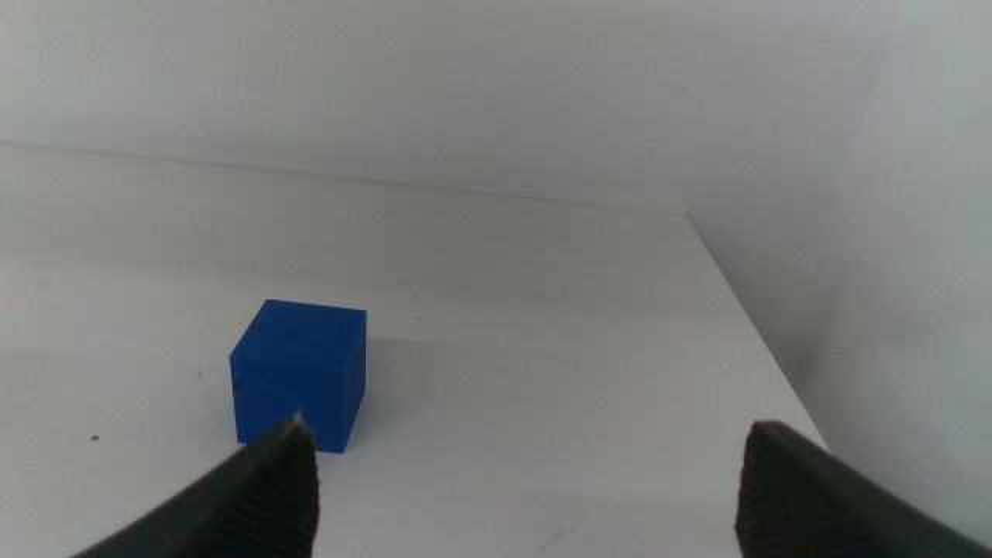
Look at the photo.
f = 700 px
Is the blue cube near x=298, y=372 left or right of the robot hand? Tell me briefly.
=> Looks like left.
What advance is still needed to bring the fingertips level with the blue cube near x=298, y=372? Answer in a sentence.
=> The blue cube near x=298, y=372 is 17.9 centimetres ahead.
